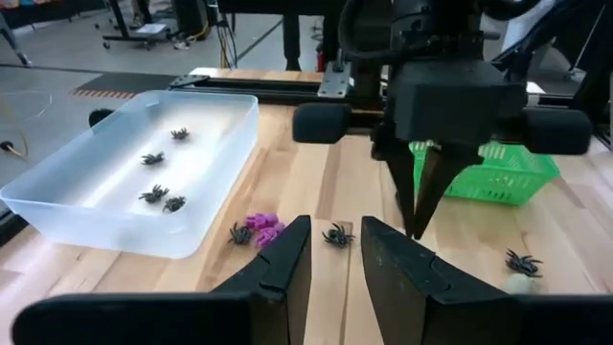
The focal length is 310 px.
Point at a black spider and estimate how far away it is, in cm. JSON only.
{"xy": [337, 238], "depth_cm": 31.9}
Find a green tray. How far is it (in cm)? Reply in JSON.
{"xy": [503, 181], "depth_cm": 33.4}
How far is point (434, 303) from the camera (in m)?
0.057
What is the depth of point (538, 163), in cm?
34.6
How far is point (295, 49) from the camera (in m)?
2.623
